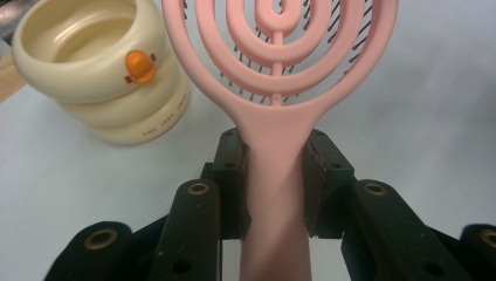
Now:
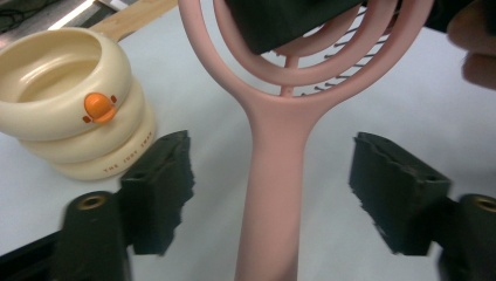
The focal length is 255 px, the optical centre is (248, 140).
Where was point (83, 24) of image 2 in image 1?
out of view
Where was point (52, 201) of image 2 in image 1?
[94, 166]
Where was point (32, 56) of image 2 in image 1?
[62, 15]
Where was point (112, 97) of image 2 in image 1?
[152, 56]
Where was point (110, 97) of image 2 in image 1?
[150, 56]
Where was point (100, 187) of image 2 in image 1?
[138, 152]
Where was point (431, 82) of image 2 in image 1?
[482, 32]
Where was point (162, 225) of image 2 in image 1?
on the gripper
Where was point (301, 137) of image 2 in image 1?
moved
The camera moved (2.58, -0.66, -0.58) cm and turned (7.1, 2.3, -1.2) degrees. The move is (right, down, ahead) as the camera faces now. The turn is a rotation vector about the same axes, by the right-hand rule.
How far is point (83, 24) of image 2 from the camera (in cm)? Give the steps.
Same point in image 1: out of view, so can't triangulate
Estimated depth: about 143.0 cm
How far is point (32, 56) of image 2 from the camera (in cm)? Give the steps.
Same point in image 1: (62, 15)
Lens distortion: small
Without the rotation = (62, 15) rotated by (-7.1, -2.3, 1.2) degrees = (59, 45)
Shift in x = 59 - 32 = 27 px
Pixels from centre = 59 - 248 = -189 px
Depth = (focal length * move right - pixels from centre * move ahead) / shift = (255 * 2.58 - (-189) * (-0.58)) / 27 = (657.9 - 109.62) / 27 = 548.28 / 27 = 20.3 cm
